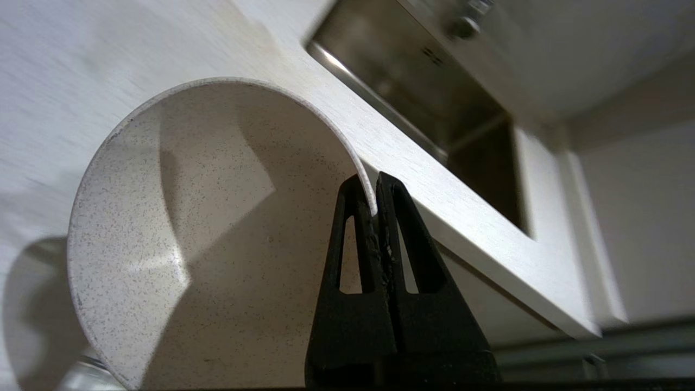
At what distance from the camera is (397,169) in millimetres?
442

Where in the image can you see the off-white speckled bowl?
(206, 228)

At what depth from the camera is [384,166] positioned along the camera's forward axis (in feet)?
1.42

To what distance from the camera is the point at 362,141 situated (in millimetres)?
430
